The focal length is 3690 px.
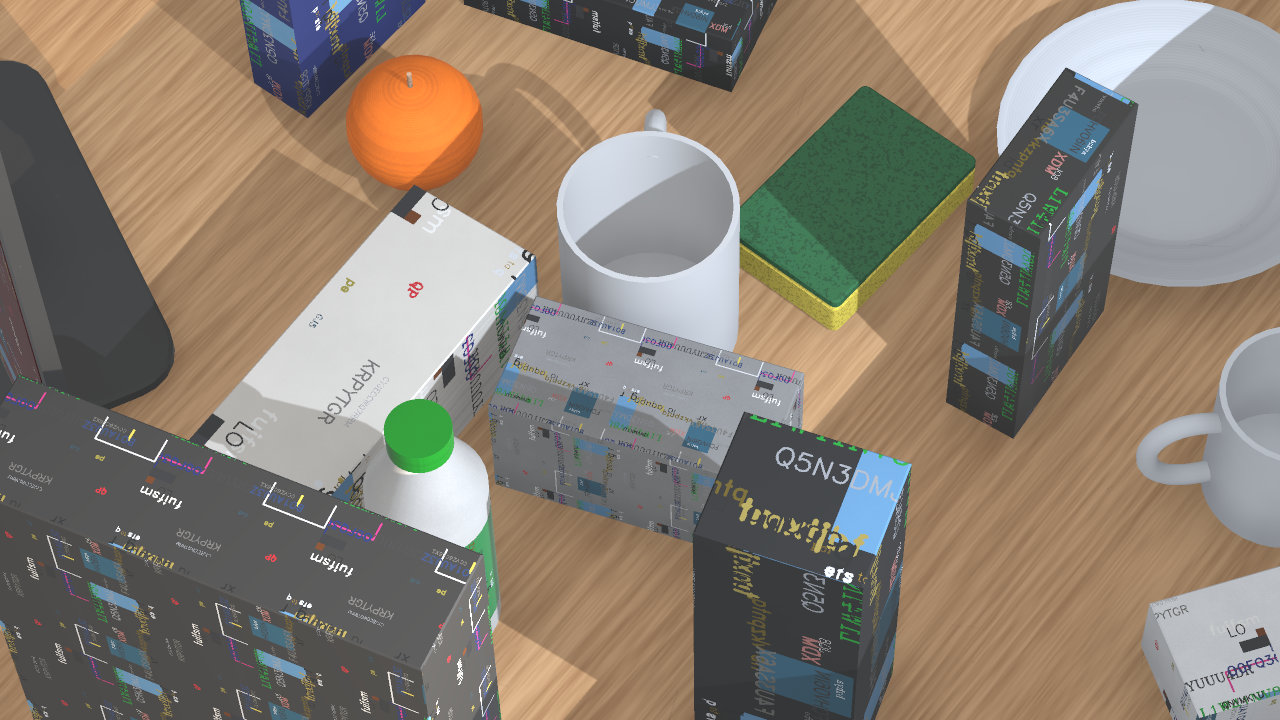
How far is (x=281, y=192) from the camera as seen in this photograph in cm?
187.2

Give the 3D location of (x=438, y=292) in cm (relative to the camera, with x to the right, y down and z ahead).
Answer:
(-9.6, -3.2, 175.1)

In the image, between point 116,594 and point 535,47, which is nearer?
point 116,594

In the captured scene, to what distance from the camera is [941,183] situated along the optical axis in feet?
6.02

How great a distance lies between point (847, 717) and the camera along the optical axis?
5.350 ft

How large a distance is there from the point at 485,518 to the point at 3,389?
0.29 m

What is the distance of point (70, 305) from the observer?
71.90 inches

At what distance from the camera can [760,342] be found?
182.0 cm

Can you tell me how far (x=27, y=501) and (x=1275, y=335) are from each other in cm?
61.2

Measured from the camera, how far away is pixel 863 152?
6.052ft

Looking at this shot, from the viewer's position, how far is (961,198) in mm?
1855

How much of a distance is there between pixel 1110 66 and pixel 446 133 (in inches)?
13.62

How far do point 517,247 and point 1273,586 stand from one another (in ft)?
1.28

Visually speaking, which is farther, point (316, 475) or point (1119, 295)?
point (1119, 295)

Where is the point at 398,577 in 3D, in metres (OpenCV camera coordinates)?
(-0.093, 0.083, 1.418)

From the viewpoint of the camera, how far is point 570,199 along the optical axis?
1.76 meters

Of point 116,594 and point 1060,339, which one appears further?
point 1060,339
